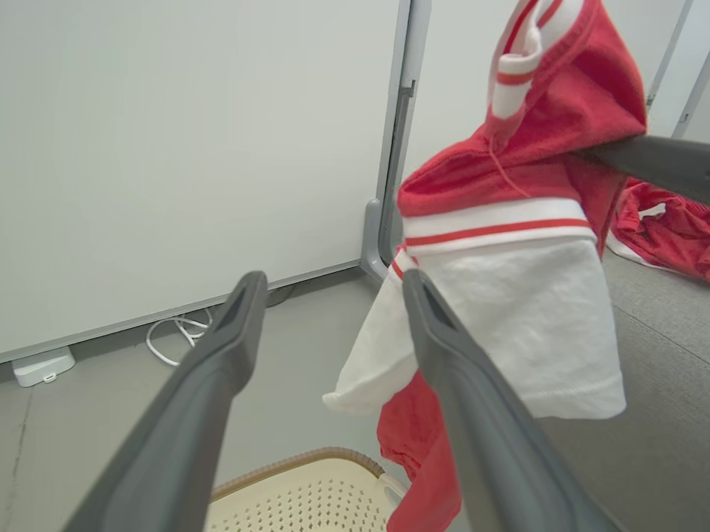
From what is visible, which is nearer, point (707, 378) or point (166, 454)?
point (166, 454)

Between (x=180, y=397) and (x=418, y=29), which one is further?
(x=418, y=29)

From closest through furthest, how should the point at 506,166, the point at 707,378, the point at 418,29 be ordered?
the point at 506,166 < the point at 707,378 < the point at 418,29

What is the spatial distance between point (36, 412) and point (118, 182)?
418 millimetres

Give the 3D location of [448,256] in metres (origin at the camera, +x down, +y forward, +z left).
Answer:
(-0.004, 0.149, -0.039)

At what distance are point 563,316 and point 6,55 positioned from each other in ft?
2.145

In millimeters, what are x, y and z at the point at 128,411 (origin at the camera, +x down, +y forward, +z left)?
(249, 603, 387)

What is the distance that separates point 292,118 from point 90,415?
0.623 m

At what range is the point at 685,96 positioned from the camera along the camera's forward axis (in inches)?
43.79

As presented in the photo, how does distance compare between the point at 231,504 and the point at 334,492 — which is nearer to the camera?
the point at 231,504

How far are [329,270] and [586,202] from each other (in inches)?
29.26

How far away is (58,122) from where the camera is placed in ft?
1.552

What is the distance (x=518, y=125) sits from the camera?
128 mm

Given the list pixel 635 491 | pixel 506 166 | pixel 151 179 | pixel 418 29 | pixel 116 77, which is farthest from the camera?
pixel 418 29

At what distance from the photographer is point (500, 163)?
0.140 metres

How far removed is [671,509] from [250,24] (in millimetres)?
798

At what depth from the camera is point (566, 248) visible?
14.9 cm

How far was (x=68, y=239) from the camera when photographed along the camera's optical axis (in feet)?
1.815

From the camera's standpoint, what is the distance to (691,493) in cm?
32.7

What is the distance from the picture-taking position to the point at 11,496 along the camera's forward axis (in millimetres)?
473

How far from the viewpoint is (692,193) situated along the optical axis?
0.455ft

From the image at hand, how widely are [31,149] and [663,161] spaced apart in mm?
675

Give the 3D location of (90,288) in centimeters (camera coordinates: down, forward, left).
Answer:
(4.0, 60.9, 46.1)
